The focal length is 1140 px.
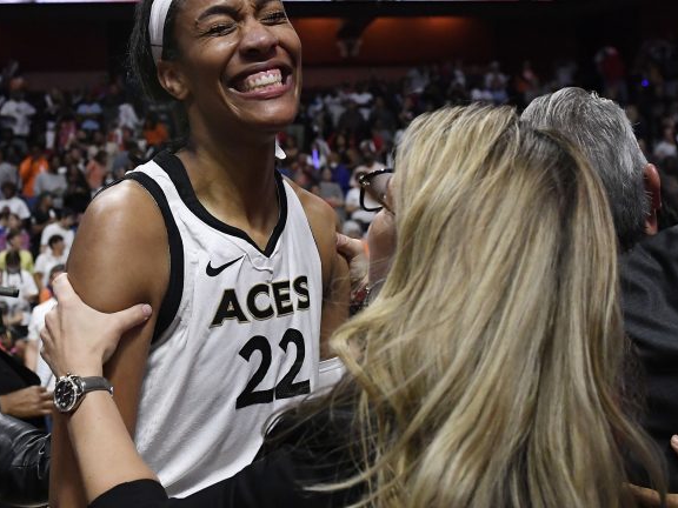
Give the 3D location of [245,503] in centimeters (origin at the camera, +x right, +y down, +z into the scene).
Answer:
(-12, 33, 151)

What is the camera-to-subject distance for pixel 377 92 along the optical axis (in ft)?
69.8

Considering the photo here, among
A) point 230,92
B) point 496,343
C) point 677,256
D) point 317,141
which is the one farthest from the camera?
point 317,141

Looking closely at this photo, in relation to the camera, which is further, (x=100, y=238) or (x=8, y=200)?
(x=8, y=200)

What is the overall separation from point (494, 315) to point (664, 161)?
1471 centimetres

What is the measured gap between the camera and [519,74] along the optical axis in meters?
24.1

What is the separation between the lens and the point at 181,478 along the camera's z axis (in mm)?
2243

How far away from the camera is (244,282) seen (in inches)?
89.7

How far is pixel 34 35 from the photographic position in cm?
2182

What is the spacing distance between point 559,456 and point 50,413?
2542 mm

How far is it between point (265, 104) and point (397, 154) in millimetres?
717

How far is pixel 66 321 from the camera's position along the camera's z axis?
1927 millimetres

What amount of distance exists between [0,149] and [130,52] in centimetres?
1489

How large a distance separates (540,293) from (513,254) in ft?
0.20

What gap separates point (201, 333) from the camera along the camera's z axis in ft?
7.20

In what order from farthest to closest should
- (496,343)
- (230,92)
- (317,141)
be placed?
1. (317,141)
2. (230,92)
3. (496,343)

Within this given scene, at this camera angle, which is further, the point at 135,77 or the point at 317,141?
the point at 317,141

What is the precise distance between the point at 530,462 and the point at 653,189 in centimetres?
86

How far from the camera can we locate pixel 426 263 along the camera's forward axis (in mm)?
1529

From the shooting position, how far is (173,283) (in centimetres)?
216

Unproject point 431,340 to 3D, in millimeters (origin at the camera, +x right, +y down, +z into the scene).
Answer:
(120, 112, 1480)

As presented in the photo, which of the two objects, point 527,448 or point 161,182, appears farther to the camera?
point 161,182

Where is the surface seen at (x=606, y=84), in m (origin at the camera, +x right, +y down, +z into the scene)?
(5.22, -3.32, 22.35)
